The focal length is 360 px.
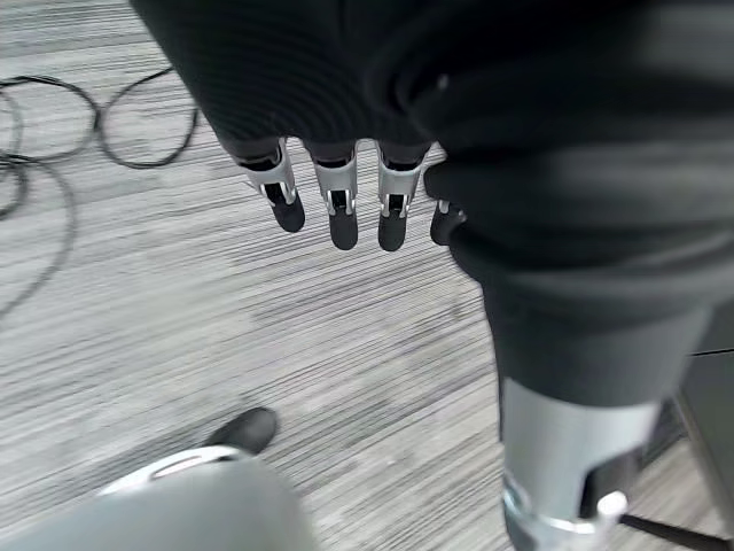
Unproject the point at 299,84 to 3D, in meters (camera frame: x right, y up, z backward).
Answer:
(-0.014, 0.038, -0.064)

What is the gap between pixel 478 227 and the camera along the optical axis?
0.215ft

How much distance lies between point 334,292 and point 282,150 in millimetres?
555

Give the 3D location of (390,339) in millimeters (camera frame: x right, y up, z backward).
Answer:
(28, -78, -679)

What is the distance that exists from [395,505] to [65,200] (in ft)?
2.39

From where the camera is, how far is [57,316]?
0.53 meters

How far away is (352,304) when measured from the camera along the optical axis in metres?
0.67

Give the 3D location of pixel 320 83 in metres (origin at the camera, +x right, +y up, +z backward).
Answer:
(-0.010, 0.038, -0.063)

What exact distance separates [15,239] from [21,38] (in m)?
0.37

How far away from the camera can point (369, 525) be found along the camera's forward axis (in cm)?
59.3

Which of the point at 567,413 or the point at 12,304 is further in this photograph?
the point at 12,304

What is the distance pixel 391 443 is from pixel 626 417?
0.61 meters

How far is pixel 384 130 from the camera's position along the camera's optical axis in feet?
0.24

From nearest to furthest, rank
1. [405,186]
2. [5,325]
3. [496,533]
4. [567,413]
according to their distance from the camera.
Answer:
1. [567,413]
2. [405,186]
3. [5,325]
4. [496,533]

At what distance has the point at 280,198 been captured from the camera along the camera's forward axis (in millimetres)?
151

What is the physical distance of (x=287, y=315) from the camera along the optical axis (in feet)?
2.05

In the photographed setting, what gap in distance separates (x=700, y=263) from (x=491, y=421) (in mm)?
728

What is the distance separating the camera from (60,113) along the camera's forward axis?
586 mm

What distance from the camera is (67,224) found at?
55.5 centimetres

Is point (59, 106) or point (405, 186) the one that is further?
point (59, 106)

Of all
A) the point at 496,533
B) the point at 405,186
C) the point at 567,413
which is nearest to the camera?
the point at 567,413

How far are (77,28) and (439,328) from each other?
0.86 m

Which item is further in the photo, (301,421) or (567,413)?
(301,421)
